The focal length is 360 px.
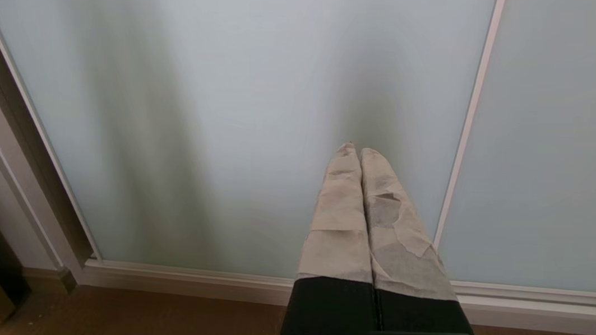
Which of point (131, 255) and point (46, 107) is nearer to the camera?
point (46, 107)

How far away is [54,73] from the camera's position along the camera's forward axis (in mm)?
686

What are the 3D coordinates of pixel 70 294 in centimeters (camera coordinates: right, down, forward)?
(-61.8, 34.9, 101.9)

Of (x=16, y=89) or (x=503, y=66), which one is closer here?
(x=503, y=66)

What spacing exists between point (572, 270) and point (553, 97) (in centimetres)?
44.1

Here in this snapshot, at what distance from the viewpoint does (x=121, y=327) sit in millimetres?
920

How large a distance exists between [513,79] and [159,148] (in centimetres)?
65.3

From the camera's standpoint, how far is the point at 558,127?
57.8 centimetres

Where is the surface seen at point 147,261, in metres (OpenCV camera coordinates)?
(-0.391, 0.246, 0.965)

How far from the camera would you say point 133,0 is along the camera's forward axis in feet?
1.922

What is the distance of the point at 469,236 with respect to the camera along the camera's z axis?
739 millimetres

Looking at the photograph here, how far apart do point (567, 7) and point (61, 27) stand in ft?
2.568

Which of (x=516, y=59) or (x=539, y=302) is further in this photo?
(x=539, y=302)

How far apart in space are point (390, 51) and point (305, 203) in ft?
1.142

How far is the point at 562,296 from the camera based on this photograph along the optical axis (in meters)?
0.785

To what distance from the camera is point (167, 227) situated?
2.869 feet

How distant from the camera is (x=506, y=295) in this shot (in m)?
0.809

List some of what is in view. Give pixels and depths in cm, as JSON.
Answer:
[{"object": "thin vertical frame strip", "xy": [463, 142], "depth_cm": 62.2}, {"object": "brown wooden floor", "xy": [131, 327], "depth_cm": 91.8}, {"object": "white bottom track", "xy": [188, 279], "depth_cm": 94.5}]
